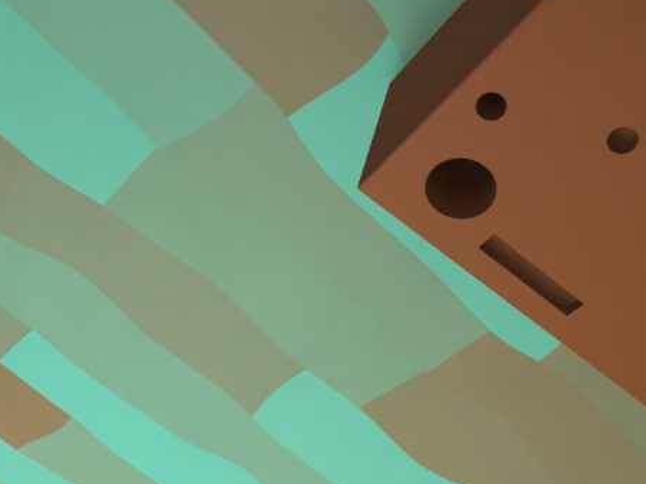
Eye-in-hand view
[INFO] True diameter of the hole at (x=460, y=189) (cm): 2.1 cm
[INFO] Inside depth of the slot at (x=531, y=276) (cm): 0.5 cm
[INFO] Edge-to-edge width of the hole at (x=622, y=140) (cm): 0.8 cm
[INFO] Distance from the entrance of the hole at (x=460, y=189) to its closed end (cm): 2.6 cm
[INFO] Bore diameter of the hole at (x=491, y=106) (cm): 0.8 cm
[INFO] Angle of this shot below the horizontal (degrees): 52 deg
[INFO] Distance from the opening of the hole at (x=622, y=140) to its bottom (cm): 0.5 cm
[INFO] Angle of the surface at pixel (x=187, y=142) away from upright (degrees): 90 deg
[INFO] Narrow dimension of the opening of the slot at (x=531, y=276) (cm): 0.7 cm
